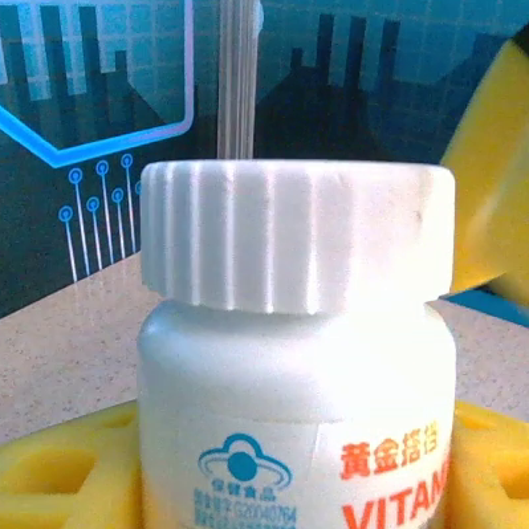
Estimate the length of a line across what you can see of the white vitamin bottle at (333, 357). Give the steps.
Real size ≈ 3.8 cm
Endpoints: (139, 357), (455, 357)
Apparent size = 455 - 139 = 316 px
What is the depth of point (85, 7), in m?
0.516
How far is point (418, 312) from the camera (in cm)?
6.0
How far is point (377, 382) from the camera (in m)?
0.054
